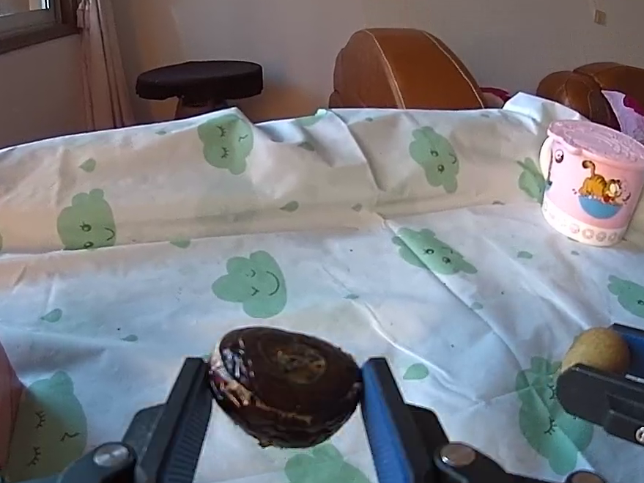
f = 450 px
### From the viewpoint of the camera, is the pink cartoon cup to the right or left of the dark round fruit at x=291, y=388?
right

### which direction in depth does the pink cartoon cup travel to get to the dark round fruit at x=291, y=388: farther from the camera or closer to it?
closer

### Down or up in the picture: which way must the pink cartoon cup go to end up at the dark round fruit at x=291, y=388?
down

